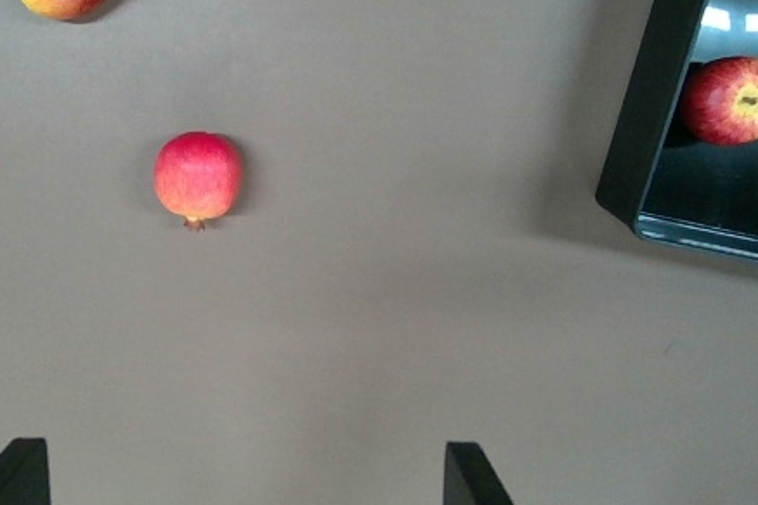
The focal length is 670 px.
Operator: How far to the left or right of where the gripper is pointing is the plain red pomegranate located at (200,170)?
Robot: 6.5 centimeters left
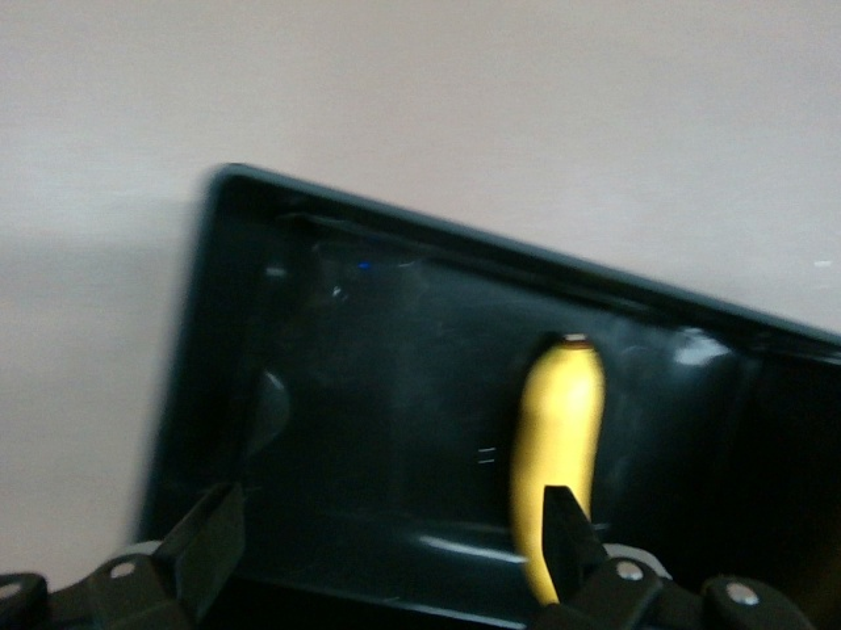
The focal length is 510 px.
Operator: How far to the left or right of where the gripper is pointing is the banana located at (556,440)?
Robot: 8.1 centimeters right
